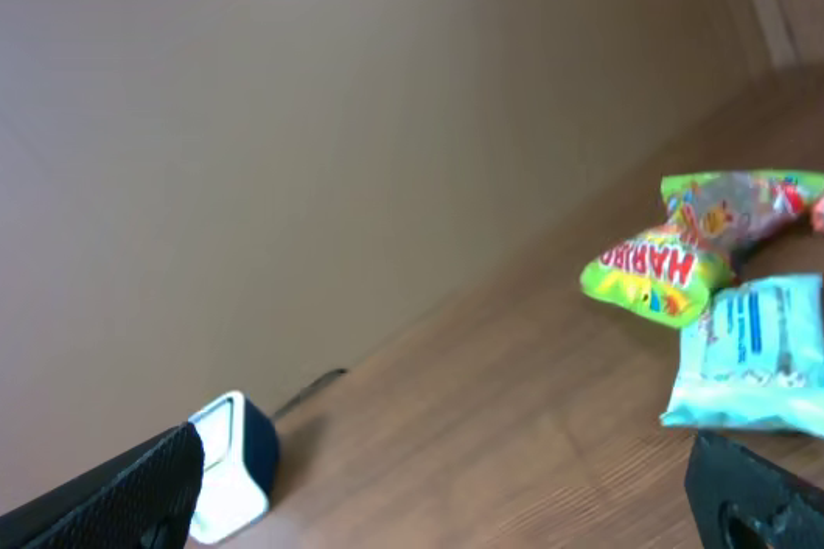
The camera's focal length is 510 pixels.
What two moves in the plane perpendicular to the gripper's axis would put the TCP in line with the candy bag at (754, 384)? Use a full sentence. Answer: The sideways and vertical offset from the gripper's axis to the candy bag at (754, 384) is 0.157 meters right and 0.089 meters down.
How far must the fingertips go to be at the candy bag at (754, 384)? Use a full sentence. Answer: The distance separating the candy bag at (754, 384) from the fingertips is 0.227 meters.
